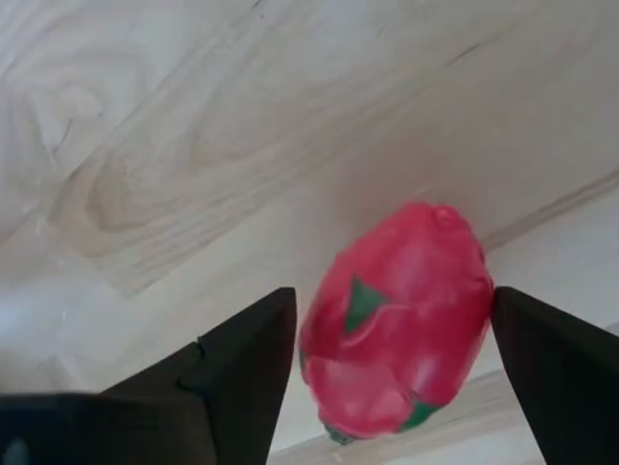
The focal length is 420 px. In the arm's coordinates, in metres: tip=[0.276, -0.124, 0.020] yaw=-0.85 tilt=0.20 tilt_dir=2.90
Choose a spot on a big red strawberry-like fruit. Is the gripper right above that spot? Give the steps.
Big red strawberry-like fruit: at (395, 328)
Going straight down, the gripper lands at: (397, 309)
Gap right in the picture ≈ 0.000 m
Gap up in the picture ≈ 0.003 m
Picture right, in the arm's axes = (cos(yaw), sin(yaw)) = (cos(-0.85), sin(-0.85)) = (0.660, -0.751)
Picture up, in the arm's axes = (-sin(yaw), cos(yaw)) = (0.751, 0.660)
Move = gap right · picture right + gap up · picture up = 0.000 · (0.660, -0.751) + 0.003 · (0.751, 0.660) = (0.002, 0.002) m
Goal = tip + move = (0.276, -0.124) + (0.002, 0.002) = (0.278, -0.122) m
Length of the move = √(0.002² + 0.002²) = 0.003 m
Lined up (within 0.02 m)? 0.003 < 0.02, so yes
